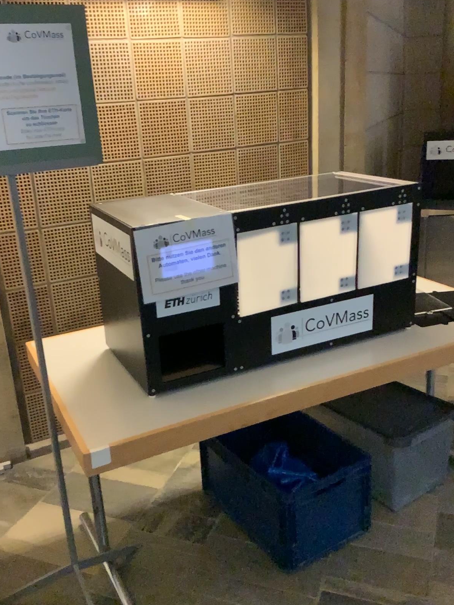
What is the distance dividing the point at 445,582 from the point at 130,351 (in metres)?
1.28

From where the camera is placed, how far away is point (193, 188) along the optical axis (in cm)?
296

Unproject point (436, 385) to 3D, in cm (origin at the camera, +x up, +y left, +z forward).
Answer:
(-44, -110, 323)

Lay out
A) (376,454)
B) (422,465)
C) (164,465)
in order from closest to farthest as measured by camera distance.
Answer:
(376,454), (422,465), (164,465)

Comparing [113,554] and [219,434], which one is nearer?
[219,434]

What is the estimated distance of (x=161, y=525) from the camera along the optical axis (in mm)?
2365

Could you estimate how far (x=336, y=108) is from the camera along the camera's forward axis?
10.7ft

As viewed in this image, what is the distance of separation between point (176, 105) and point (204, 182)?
1.28 feet

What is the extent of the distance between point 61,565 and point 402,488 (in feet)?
4.30

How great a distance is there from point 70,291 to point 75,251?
19 centimetres

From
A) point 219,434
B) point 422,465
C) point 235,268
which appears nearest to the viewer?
point 235,268

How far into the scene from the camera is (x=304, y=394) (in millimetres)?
1861

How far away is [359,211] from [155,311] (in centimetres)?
74

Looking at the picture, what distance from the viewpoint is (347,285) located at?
2026mm

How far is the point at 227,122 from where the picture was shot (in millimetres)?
2968

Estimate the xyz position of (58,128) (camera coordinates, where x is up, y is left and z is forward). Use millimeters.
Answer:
(460, 444, 1595)

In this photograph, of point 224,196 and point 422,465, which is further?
point 422,465

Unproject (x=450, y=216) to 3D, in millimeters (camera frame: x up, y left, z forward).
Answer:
(573, -1495, 4099)

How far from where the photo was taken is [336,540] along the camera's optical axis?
2210 millimetres

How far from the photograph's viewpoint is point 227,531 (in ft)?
7.64

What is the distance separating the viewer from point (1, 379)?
2727 millimetres

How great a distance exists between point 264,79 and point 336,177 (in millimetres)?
967

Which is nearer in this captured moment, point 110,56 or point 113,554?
point 113,554
